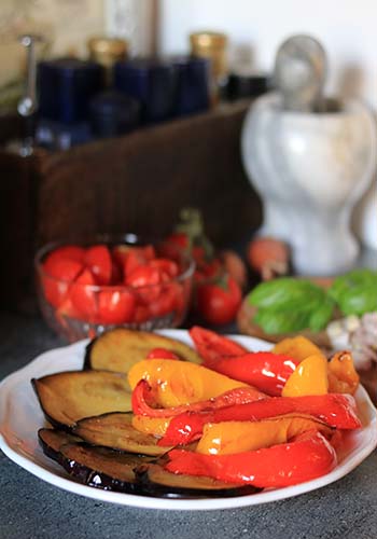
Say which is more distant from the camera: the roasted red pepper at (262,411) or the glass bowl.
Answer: the glass bowl
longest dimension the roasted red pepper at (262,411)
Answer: about 12.2 centimetres
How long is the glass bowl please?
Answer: about 12.1 centimetres
